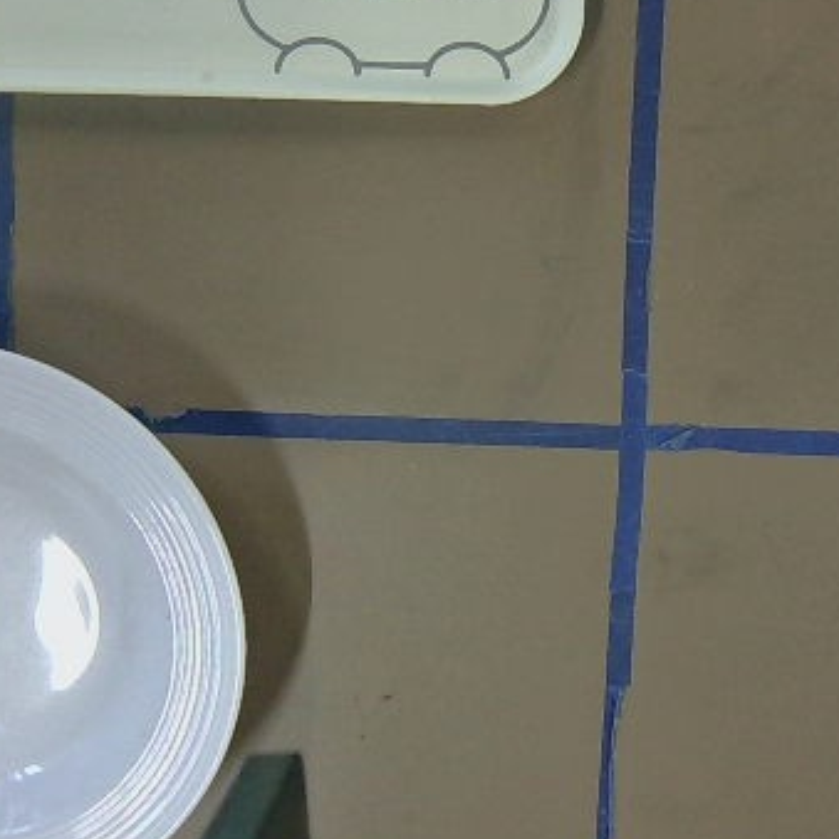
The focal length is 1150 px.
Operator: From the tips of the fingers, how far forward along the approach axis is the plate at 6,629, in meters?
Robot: In the pointing direction, the distance still to close between the jaws and the plate at 6,629 is 0.283m.
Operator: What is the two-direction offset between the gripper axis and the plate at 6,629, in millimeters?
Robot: The in-plane displacement from the gripper axis to the plate at 6,629 amounts to 232mm left and 81mm down.
